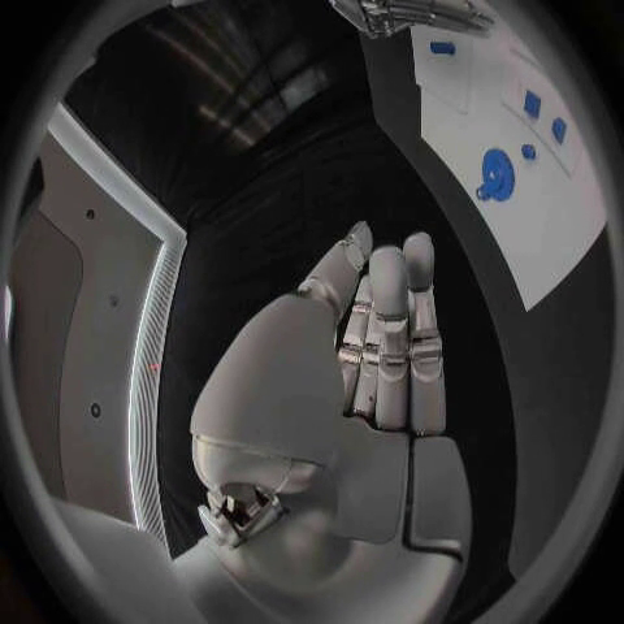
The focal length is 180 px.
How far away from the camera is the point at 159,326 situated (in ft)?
3.570

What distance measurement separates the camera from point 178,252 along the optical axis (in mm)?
1299

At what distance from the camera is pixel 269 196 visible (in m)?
0.983

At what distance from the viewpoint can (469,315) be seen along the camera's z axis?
1.419 feet

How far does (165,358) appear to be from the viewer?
106.6cm

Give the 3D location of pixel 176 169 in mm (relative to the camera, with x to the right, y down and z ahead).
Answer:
(-1130, -928, 988)

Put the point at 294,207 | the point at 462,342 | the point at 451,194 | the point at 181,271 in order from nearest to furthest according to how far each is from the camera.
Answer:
the point at 451,194 → the point at 462,342 → the point at 294,207 → the point at 181,271

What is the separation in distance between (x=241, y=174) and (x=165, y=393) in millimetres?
1451

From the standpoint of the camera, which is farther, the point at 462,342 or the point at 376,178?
the point at 376,178

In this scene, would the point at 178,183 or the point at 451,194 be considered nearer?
the point at 451,194

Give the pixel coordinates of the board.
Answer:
[545, 221]

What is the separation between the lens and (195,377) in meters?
0.868

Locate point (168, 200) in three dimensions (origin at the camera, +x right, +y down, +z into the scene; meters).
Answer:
(-1.335, -0.811, 1.151)

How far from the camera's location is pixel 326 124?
0.944 metres

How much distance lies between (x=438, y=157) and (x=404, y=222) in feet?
1.157

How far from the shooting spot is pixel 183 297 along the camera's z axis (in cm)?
112.6

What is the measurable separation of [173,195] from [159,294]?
0.712 m

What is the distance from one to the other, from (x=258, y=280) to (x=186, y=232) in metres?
1.244
